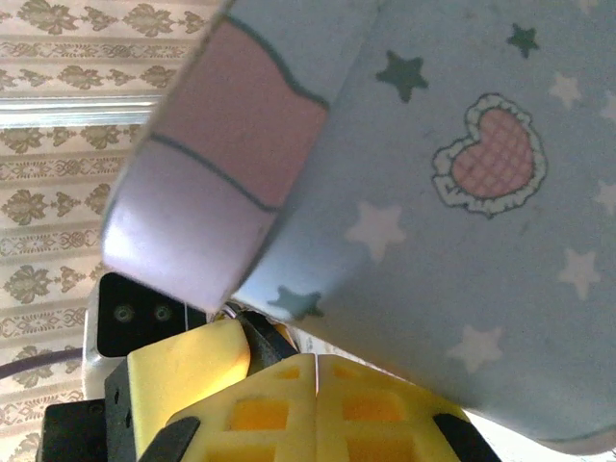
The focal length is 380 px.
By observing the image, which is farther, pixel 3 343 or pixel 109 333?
pixel 3 343

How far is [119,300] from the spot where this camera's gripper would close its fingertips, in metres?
0.125

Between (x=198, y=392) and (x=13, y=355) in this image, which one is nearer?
(x=198, y=392)

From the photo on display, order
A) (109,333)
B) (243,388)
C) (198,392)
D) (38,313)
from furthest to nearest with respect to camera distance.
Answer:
(38,313)
(109,333)
(198,392)
(243,388)

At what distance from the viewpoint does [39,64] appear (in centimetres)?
61.8

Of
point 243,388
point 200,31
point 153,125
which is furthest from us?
point 200,31

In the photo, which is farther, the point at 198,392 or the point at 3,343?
the point at 3,343

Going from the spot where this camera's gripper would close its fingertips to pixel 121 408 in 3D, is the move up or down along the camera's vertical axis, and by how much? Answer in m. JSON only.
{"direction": "down", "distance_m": 0.018}

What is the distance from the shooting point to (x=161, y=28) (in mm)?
587

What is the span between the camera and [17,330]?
25.39 inches

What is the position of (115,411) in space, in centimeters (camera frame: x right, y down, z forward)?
(-6.2, 5.7, 11.8)

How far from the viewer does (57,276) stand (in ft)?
2.221

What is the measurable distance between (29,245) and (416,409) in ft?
2.653

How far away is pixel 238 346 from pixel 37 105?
809 millimetres

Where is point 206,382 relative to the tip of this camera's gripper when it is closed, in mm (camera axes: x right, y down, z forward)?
(-29, 5, 7)

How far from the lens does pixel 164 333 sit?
0.183m

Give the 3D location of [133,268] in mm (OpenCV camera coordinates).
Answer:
(-27, 6, 57)

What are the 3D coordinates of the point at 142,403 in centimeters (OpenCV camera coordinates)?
(-4.6, 4.7, 10.1)

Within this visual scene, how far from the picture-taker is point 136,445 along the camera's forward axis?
96 millimetres

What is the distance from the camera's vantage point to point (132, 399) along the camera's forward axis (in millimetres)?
104

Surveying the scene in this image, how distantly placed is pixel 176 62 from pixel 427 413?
2.431ft

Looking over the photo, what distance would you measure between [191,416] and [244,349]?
41mm

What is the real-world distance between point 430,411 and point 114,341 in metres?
0.153

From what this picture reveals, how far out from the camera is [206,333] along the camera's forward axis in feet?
0.360

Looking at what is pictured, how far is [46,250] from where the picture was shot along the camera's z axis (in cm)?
68.1

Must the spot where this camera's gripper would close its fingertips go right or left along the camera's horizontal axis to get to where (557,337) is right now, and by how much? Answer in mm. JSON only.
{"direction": "right", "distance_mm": 37}

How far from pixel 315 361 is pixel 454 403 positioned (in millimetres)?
31
